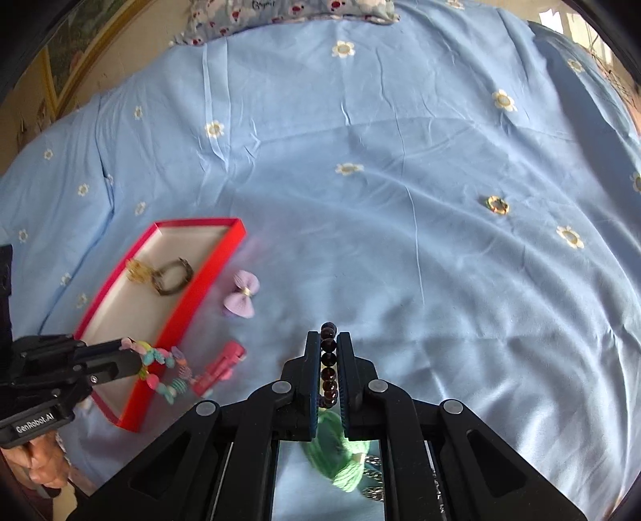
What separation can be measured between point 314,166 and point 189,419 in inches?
15.92

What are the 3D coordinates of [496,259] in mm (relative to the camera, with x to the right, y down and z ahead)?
(157, -14, 187)

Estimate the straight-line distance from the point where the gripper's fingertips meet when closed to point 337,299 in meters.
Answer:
0.087

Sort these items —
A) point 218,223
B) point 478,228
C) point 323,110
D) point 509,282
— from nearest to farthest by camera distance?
1. point 509,282
2. point 478,228
3. point 218,223
4. point 323,110

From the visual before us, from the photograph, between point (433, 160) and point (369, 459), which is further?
point (433, 160)

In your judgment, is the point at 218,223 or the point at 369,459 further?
the point at 218,223

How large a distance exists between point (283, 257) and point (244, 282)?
5.5 centimetres

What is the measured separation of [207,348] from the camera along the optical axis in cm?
20.5

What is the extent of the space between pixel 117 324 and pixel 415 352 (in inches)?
14.57

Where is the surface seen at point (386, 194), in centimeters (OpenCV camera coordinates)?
(7.6, -10.1, 28.9)

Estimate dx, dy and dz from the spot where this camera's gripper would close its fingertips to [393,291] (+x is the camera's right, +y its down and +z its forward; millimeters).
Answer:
(56, -23, 75)

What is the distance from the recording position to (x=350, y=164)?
37.1cm

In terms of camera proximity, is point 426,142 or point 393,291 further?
point 426,142

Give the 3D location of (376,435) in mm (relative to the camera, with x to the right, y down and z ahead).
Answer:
(16, 51, 65)

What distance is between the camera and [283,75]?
1.268 ft

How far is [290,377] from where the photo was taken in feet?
0.286

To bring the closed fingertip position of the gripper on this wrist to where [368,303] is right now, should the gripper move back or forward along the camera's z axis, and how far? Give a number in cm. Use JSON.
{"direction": "forward", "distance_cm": 7.5}

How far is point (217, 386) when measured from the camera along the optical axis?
17.5cm

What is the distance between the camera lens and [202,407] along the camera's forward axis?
6.4cm

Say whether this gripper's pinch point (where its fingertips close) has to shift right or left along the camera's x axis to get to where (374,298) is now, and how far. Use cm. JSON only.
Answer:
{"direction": "right", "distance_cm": 4.0}

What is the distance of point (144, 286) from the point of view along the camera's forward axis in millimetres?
292

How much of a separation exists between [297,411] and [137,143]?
2.664ft

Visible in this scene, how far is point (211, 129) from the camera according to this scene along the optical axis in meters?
0.433

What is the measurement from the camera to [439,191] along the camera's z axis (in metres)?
0.284

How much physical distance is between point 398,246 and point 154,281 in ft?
0.973

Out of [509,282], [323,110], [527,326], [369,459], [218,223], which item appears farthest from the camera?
[323,110]

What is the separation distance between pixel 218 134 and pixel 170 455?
564 millimetres
